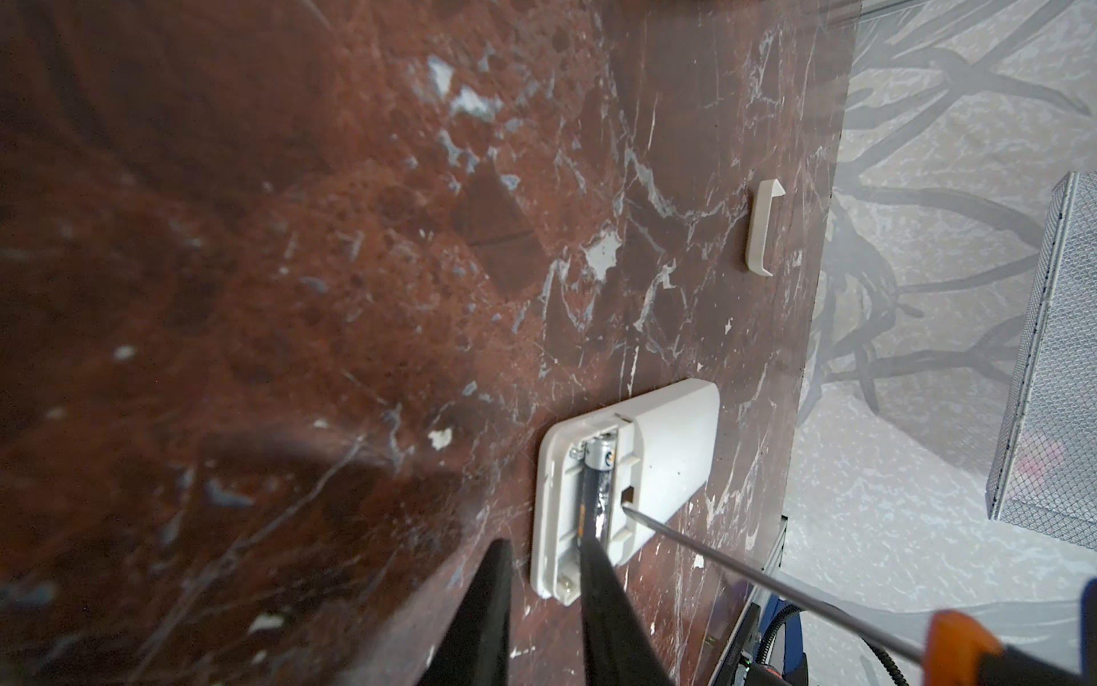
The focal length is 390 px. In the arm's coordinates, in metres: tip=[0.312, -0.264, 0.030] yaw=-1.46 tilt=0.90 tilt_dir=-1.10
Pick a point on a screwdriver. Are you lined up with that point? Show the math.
Screwdriver: pixel (956, 645)
Spot straight below the gripper: (487, 528)
Offset right in the picture ≈ 0.021 m
Offset up in the picture ≈ 0.010 m (measured in the arm's xy plane; from this camera angle, the point appears below the landing spot)
Picture right, in the arm's axes = (cos(yaw), sin(yaw)) = (cos(-1.46), sin(-1.46)) = (0.111, -0.994)
Picture up, in the arm's axes = (-sin(yaw), cos(yaw)) = (0.994, 0.111)
Move = offset right * picture right + offset up * picture up = 0.021 * (0.111, -0.994) + 0.010 * (0.994, 0.111) = (0.012, -0.020) m
Goal = tip + move = (0.312, -0.264) + (0.012, -0.020) = (0.324, -0.284) m
Distance to move = sqrt(0.012^2 + (-0.020)^2) = 0.023 m
Lined up (within 0.02 m)? 0.023 >= 0.02, so no
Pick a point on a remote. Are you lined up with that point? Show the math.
Remote: pixel (670, 452)
Spot straight below the gripper: (487, 528)
Offset right in the picture ≈ 0.080 m
Offset up in the picture ≈ -0.002 m
Picture right, in the arm's axes = (cos(yaw), sin(yaw)) = (cos(-1.46), sin(-1.46)) = (0.111, -0.994)
Picture up, in the arm's axes = (-sin(yaw), cos(yaw)) = (0.994, 0.111)
Move = offset right * picture right + offset up * picture up = 0.080 * (0.111, -0.994) + (-0.002) * (0.994, 0.111) = (0.007, -0.080) m
Goal = tip + move = (0.312, -0.264) + (0.007, -0.080) = (0.319, -0.344) m
Distance to move = sqrt(0.007^2 + (-0.080)^2) = 0.080 m
Lined up (within 0.02 m)? 0.080 >= 0.02, so no
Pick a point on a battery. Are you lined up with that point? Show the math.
Battery: pixel (596, 481)
Spot straight below the gripper: (487, 528)
Offset right in the picture ≈ 0.035 m
Offset up in the picture ≈ 0.004 m
Picture right, in the arm's axes = (cos(yaw), sin(yaw)) = (cos(-1.46), sin(-1.46)) = (0.111, -0.994)
Picture up, in the arm's axes = (-sin(yaw), cos(yaw)) = (0.994, 0.111)
Move = offset right * picture right + offset up * picture up = 0.035 * (0.111, -0.994) + 0.004 * (0.994, 0.111) = (0.008, -0.034) m
Goal = tip + move = (0.312, -0.264) + (0.008, -0.034) = (0.320, -0.298) m
Distance to move = sqrt(0.008^2 + (-0.034)^2) = 0.035 m
Lined up (within 0.02 m)? 0.035 >= 0.02, so no
